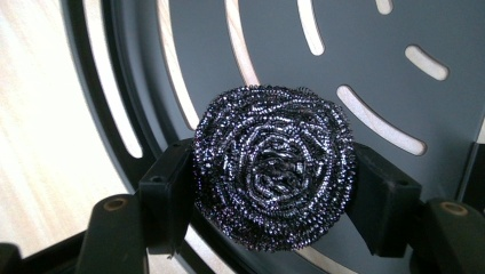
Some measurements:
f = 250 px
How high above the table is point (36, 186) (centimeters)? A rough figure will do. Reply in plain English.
It's 0 cm up.
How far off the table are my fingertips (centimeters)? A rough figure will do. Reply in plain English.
The tips are 3 cm up.
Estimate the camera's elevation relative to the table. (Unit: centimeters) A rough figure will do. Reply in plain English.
The camera is at 14 cm.
